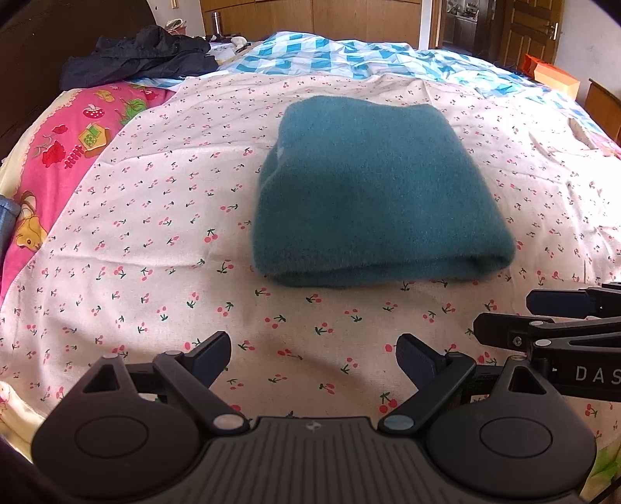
the cherry-print sheet seen at (155,271) distance to camera - 24.7 cm
closer: pixel (243,35) or the teal garment seen at (372,194) - The teal garment seen at (372,194)
depth at pixel (467,110) - 44.0 cm
estimated 3D distance, the cherry-print sheet seen at (155,271) to pixel (467,110) - 57.7 cm
